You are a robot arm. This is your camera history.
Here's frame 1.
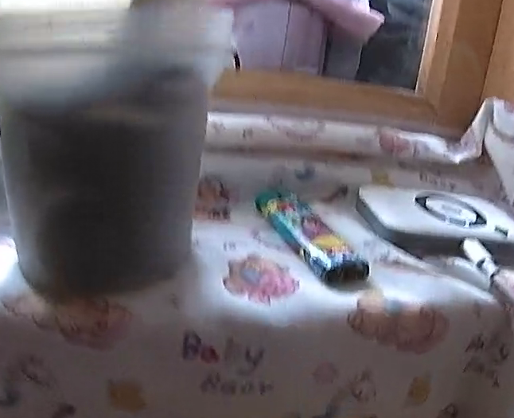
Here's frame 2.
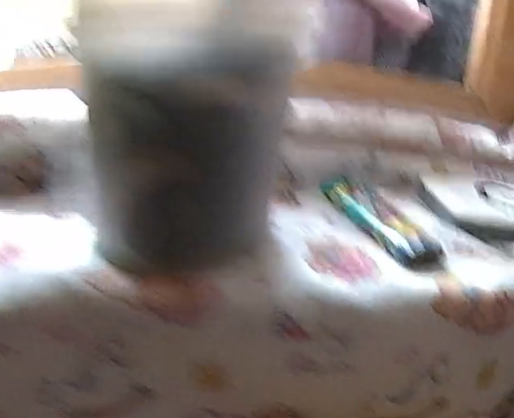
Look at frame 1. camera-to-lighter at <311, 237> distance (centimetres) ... 21.9
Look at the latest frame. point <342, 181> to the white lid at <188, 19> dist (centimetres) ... 15.0
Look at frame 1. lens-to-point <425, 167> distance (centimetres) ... 29.7
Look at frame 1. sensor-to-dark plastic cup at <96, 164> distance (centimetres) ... 16.0
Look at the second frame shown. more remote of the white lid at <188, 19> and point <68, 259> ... point <68, 259>
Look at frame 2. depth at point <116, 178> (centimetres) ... 16.8
